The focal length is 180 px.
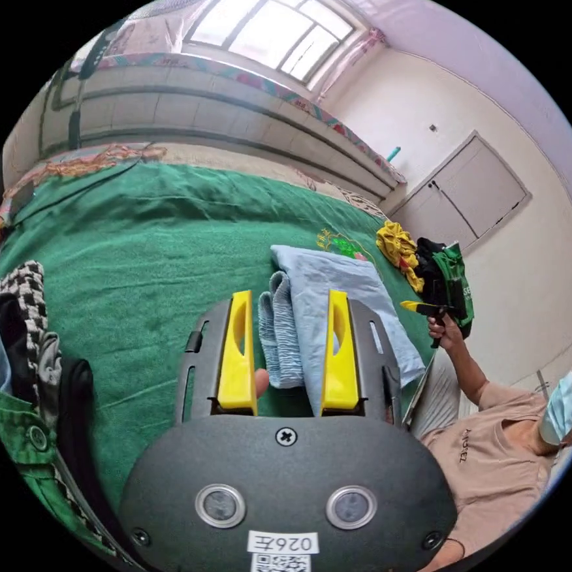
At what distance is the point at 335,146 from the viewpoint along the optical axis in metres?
1.68

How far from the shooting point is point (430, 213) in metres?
2.56

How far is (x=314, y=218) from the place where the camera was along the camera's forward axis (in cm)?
75.6

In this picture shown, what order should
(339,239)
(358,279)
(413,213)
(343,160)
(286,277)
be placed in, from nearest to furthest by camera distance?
(286,277) → (358,279) → (339,239) → (343,160) → (413,213)

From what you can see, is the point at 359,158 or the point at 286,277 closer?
the point at 286,277

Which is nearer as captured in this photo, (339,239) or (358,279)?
(358,279)

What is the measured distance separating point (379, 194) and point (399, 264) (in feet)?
8.85

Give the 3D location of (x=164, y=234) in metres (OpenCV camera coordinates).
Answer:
(-0.295, -0.129, 0.384)

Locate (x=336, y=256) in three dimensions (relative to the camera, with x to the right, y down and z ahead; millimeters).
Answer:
(160, -95, 567)

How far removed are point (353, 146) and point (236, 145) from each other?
136.6 centimetres

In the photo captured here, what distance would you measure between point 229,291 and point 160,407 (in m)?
0.26

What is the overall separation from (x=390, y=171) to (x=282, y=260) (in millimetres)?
3168

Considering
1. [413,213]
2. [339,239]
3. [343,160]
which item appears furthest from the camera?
[413,213]

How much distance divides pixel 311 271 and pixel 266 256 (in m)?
0.13

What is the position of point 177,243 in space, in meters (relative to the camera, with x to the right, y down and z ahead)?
(-0.255, -0.101, 0.385)

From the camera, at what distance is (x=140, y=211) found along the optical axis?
367 mm

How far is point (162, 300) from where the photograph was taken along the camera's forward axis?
300 millimetres

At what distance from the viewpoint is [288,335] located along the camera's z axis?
0.32m

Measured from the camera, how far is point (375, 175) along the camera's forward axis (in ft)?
7.78

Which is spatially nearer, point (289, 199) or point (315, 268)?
point (315, 268)

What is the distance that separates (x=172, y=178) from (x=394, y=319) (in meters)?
0.87

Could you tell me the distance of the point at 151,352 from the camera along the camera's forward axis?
0.798 feet

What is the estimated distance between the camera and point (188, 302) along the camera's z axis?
12.77 inches
